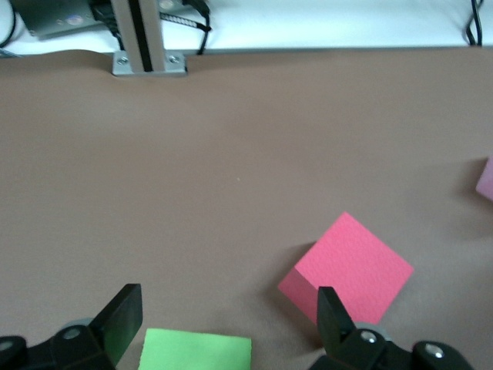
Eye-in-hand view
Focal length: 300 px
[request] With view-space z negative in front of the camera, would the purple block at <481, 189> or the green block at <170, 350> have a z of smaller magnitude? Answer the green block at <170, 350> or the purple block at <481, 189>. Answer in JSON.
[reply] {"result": "the green block"}
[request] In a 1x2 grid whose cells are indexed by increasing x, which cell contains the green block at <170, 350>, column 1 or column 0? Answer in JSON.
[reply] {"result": "column 0"}
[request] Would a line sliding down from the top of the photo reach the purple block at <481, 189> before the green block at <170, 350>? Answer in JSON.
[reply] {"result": "yes"}
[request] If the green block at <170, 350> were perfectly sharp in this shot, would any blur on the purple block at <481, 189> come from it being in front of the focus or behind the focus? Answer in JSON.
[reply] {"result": "behind the focus"}
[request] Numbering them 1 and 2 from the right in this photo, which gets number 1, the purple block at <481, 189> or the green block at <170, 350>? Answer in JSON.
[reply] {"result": "the purple block"}
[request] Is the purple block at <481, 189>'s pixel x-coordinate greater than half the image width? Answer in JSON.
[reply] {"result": "yes"}
